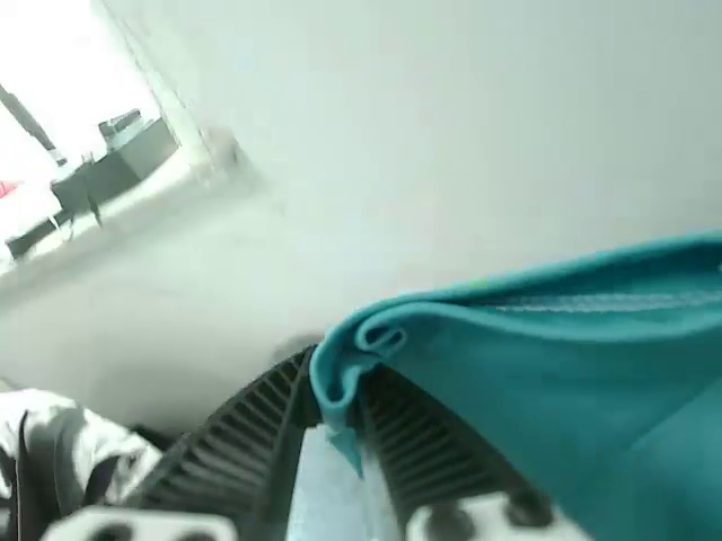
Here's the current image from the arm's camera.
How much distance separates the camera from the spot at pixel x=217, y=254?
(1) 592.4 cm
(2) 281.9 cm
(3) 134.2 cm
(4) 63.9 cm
(4) 63.9 cm
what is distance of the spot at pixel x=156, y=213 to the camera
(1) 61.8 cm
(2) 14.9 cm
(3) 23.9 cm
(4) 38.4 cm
(1) 61.8 cm
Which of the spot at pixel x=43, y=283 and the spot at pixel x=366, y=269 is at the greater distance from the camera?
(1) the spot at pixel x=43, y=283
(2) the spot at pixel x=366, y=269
(1) the spot at pixel x=43, y=283
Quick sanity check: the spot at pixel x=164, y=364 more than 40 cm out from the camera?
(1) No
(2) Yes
(2) Yes
